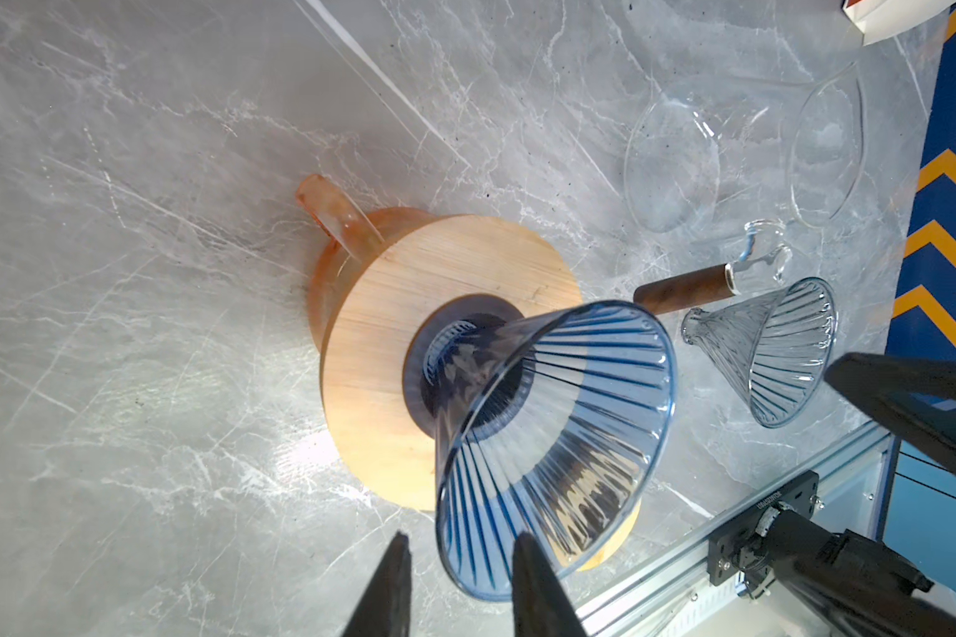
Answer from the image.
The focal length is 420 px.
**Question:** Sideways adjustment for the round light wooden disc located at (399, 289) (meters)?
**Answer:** Left 0.022 meters.

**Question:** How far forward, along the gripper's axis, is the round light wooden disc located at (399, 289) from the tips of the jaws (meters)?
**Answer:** 0.081 meters.

